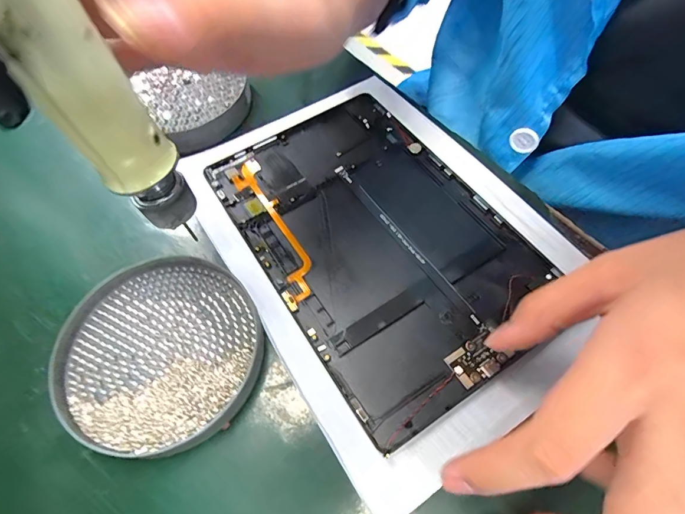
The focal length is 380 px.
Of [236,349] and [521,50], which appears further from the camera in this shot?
[521,50]

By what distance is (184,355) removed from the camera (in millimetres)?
220

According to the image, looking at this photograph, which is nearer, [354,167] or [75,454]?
[75,454]

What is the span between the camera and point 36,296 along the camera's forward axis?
0.839 ft

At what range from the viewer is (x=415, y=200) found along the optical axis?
28.1cm

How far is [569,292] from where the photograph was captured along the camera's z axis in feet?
0.574

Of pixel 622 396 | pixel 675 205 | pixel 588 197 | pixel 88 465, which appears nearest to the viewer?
pixel 622 396

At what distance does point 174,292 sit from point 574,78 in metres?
0.293

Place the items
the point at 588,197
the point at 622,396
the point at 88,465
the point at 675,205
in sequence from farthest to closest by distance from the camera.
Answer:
1. the point at 588,197
2. the point at 675,205
3. the point at 88,465
4. the point at 622,396

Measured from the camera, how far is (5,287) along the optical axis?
0.263 metres

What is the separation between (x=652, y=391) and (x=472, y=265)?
132mm

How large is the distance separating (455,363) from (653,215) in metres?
0.160

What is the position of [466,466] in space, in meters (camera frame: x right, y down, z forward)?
(0.050, 0.085, 0.153)

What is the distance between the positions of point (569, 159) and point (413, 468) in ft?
0.759

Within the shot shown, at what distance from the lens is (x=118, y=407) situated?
0.204m

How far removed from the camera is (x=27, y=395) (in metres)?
0.217

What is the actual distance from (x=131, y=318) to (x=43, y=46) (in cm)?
15.9

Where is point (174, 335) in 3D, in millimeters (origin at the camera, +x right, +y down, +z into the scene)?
(-102, 48, 227)

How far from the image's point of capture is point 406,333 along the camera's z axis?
23.1 centimetres

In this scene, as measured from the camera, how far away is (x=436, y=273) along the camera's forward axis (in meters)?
0.250

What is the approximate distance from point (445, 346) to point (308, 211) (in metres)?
0.133

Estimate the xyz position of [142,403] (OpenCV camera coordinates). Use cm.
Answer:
(-11.0, 8.1, 20.5)

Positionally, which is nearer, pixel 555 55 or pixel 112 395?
pixel 112 395
